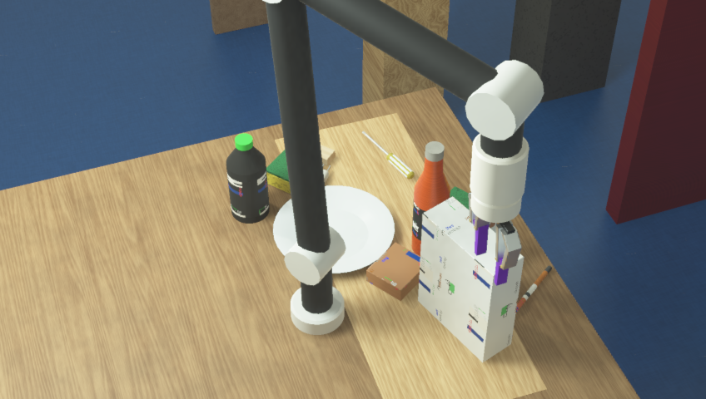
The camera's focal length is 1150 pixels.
Estimate the real-world distance between point column 1, row 154 and the box at column 465, row 282.
[a] 3.29 meters
[b] 1.44 meters
[c] 0.96 meters
[d] 2.18 meters
Answer: [d]
More than 3 meters between the camera and the box at column 465, row 282?
[a] Yes
[b] No
Answer: [b]
hey which is further back, the pen at column 533, row 288 or point column 638, row 26
[a] point column 638, row 26
[b] the pen at column 533, row 288
Answer: [a]
